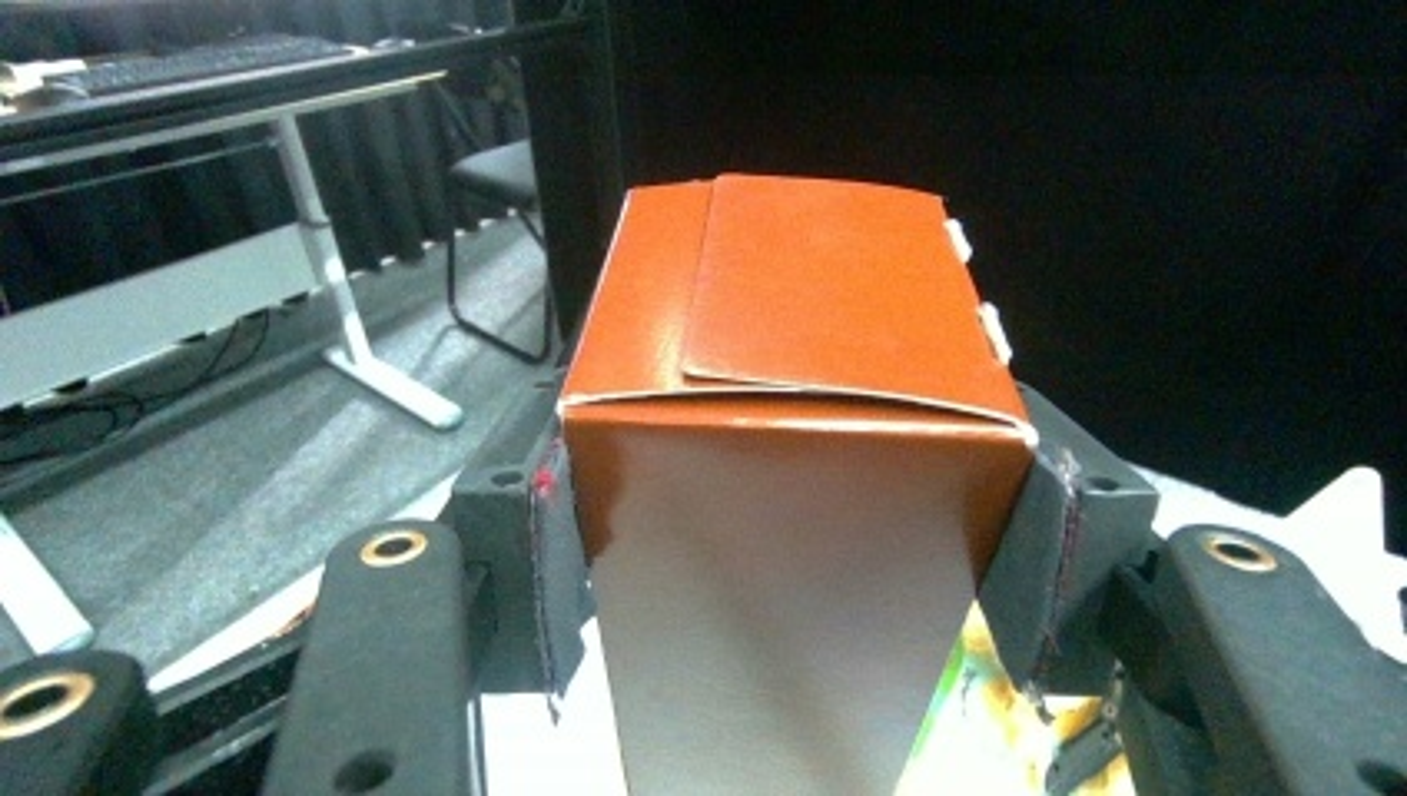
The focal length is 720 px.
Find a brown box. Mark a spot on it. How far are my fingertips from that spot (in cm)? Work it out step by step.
Where the fingertips would meet: at (767, 411), depth ≈ 11.2 cm
Brown box: at (804, 439), depth ≈ 8.0 cm
Ahead = object depth - fingertip depth = 8.0 - 11.2 = -3.2 cm
Right of the fingertips ≈ 0.1 cm
Down from the fingertips ≈ 0.3 cm
Straight-line distance = √(ahead² + right² + down²) = √((-3.2)² + 0.1² + 0.3²) = 3.2 cm
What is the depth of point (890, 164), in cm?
122.3
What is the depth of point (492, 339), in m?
1.886
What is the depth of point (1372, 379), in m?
1.007
